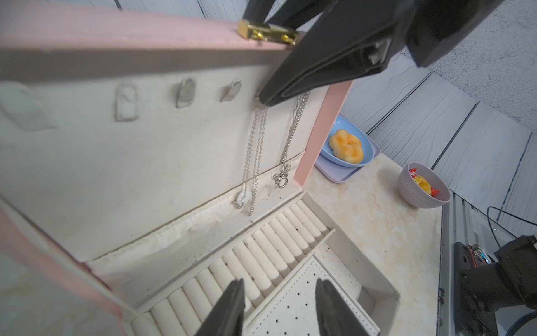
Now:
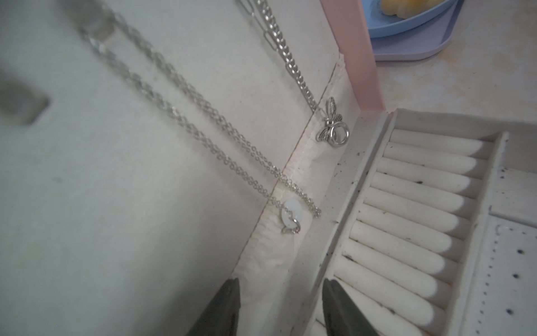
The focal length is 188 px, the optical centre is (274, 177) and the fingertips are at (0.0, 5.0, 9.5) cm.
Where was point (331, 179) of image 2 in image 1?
[259, 201]
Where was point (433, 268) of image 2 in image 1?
[281, 267]
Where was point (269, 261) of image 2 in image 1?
[216, 216]
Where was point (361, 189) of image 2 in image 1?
[270, 214]
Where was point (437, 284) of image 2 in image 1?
[278, 275]
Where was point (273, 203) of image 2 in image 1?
[243, 186]
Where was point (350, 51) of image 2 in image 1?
[308, 152]
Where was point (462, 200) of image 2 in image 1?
[307, 246]
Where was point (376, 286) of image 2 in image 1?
[252, 263]
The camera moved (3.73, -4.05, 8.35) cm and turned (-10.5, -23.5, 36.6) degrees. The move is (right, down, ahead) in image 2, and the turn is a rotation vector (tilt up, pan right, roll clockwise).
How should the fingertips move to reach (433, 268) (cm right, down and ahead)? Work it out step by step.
Match in image 1: (281, 267)
Lens distortion: small
Corrected for the turn = (281, 267) rotated by (10.5, 23.5, -36.6) degrees = (405, 191)
Shift in y = 191 - 268 = -77 px
Pixels from centre = 191 - 177 = 14 px
Depth = (focal length · move down - pixels from centre · move ahead) / shift = (188 · (-4.05) - 14 · 8.35) / (-77) = (-761.4 - 116.9) / (-77) = -878.3 / (-77) = 11.4 cm
Right of the camera ≈ 9.7 cm
Down from the camera ≈ 5.1 cm
Offset = (right, down, depth) - fingertips = (9.7, 5.1, 11.4) - (0.0, 5.0, 9.5) = (9.7, 0.1, 1.9) cm
Between the fingers? no
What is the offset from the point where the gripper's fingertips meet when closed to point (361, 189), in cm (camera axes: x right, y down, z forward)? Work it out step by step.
Match in image 1: (270, 214)
Lens distortion: small
Corrected for the turn = (270, 214) rotated by (10.5, 23.5, -36.6) degrees = (360, 152)
Shift in y = 152 - 189 = -37 px
Pixels from centre = 152 - 177 = -25 px
Depth = (focal length · move down - pixels from centre · move ahead) / shift = (188 · (-4.05) - (-25) · 8.35) / (-37) = (-761.4 - (-208.75)) / (-37) = -552.65 / (-37) = 14.9 cm
Right of the camera = (x - centre x) · depth / focal length = (361 - 274) · 14.9 / 188 = 6.9 cm
Down from the camera = (y - centre y) · depth / focal length = (189 - 177) · 14.9 / 188 = 1.0 cm
Offset = (right, down, depth) - fingertips = (6.9, 1.0, 14.9) - (0.0, 5.0, 9.5) = (6.9, -4.0, 5.4) cm
Between the fingers? no
